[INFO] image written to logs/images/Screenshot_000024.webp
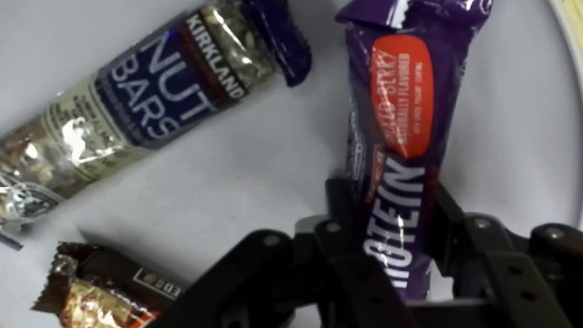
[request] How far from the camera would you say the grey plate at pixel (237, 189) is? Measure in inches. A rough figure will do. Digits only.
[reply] 7
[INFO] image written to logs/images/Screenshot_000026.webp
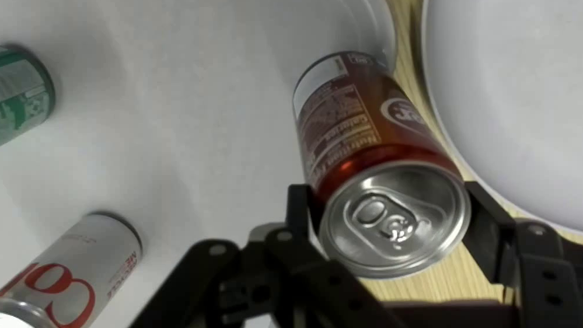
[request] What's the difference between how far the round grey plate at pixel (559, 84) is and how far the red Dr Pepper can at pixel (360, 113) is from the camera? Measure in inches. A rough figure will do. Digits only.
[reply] 3
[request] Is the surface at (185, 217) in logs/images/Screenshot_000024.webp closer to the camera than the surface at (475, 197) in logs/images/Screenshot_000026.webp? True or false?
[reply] False
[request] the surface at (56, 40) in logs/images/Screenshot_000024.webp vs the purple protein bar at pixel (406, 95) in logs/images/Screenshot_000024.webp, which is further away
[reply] surface at (56, 40) in logs/images/Screenshot_000024.webp
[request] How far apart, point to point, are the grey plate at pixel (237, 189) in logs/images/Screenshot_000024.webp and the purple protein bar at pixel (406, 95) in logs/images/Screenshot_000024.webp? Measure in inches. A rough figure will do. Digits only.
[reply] 3
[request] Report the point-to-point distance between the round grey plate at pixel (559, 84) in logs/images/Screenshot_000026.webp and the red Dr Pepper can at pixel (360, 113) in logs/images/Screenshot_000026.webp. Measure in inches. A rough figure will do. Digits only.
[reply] 6
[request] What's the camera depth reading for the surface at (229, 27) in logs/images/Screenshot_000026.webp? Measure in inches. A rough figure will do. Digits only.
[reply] 10
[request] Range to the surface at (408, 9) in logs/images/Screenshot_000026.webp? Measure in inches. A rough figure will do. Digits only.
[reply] 9
